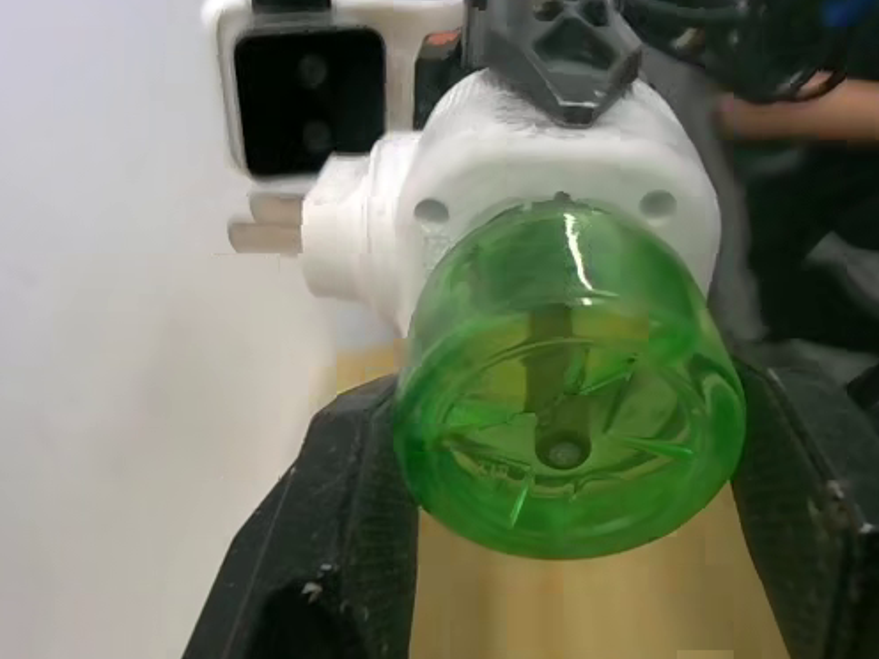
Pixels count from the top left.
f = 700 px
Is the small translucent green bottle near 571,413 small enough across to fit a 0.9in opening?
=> no
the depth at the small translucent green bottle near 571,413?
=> 82mm
